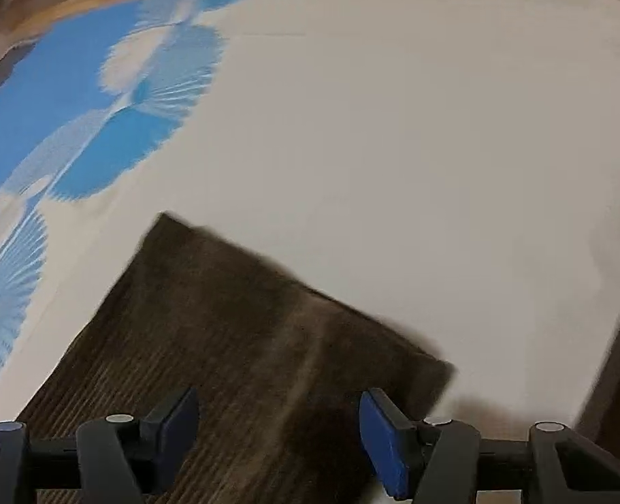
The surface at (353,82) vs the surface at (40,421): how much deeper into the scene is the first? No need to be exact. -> 6 centimeters
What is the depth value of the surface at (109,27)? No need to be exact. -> 72 centimeters
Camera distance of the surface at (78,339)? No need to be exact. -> 34 centimeters
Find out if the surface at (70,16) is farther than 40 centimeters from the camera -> yep
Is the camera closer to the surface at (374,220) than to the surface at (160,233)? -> yep
